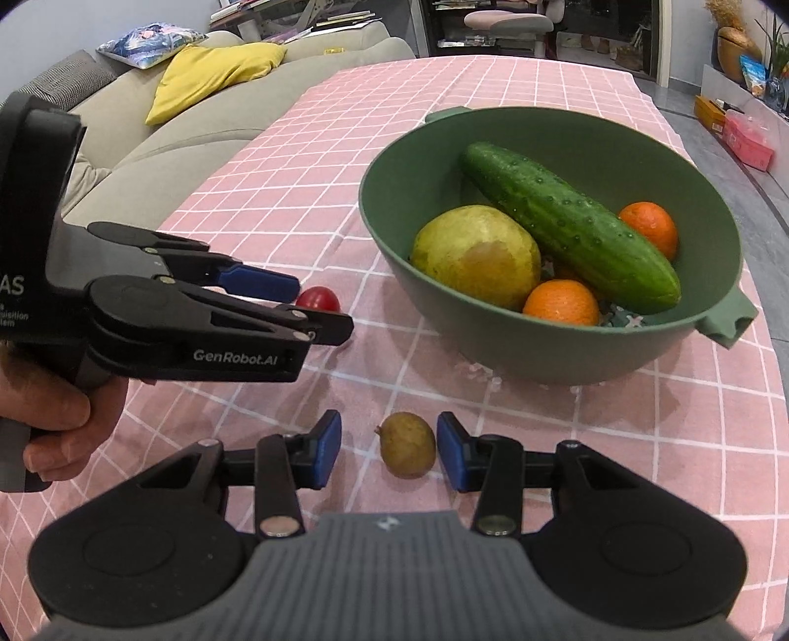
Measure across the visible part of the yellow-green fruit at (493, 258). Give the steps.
Actual size ≈ 6.4 cm
Edge pixels: (426, 224), (539, 281)
Size in pixels = √((539 − 426)² + (281 − 224)²) = 127 px
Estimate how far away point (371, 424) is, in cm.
18.1
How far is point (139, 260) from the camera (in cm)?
13.5
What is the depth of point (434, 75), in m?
0.56
